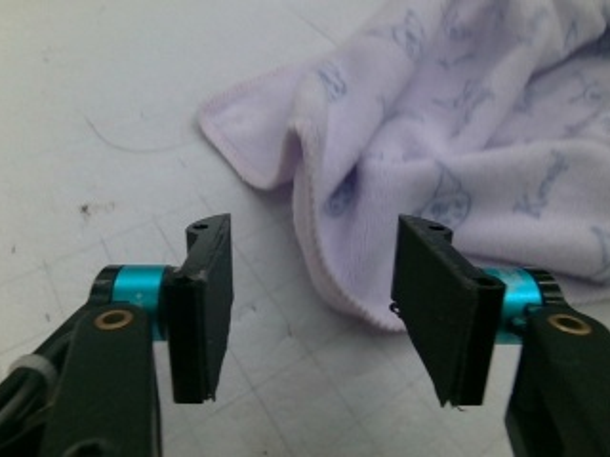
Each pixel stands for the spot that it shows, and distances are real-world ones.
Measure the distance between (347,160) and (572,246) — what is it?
0.234 ft

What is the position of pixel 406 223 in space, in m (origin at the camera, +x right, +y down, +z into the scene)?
(0.023, -0.001, 0.098)

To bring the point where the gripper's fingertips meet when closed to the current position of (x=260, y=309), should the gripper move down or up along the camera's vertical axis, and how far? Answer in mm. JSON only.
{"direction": "down", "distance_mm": 20}

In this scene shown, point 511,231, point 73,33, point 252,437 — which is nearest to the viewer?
point 252,437

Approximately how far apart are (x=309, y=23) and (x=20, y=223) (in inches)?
7.83

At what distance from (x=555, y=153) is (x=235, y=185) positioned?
0.111 meters

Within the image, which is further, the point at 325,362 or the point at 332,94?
the point at 332,94

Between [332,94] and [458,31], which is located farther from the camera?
[458,31]

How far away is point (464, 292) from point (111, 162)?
0.144 meters

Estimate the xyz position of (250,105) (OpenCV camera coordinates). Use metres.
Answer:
(-0.026, -0.059, 0.196)

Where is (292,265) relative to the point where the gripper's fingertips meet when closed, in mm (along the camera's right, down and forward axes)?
(-6, 7, 31)

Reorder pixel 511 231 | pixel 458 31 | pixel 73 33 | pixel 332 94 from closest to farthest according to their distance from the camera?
pixel 511 231
pixel 332 94
pixel 458 31
pixel 73 33

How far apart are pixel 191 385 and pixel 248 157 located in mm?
116

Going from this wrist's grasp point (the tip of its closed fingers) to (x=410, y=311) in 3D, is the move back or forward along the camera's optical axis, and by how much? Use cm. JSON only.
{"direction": "back", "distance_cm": 1.8}

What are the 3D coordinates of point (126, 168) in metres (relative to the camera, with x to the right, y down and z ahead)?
(-0.072, -0.024, 0.162)

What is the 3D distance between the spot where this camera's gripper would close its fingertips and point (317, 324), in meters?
0.030

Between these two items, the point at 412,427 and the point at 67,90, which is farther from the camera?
the point at 67,90

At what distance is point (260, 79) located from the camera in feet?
0.690

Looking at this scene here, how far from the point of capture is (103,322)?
0.215 feet

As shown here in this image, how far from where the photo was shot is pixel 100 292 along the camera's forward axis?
0.075m

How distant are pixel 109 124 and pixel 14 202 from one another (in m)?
0.053

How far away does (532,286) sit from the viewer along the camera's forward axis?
0.263ft

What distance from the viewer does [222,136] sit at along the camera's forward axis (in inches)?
7.10

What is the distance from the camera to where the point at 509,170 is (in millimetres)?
138

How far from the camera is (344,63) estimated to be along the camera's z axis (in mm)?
170

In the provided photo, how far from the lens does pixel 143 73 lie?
20.5cm

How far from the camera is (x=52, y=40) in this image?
0.702 feet
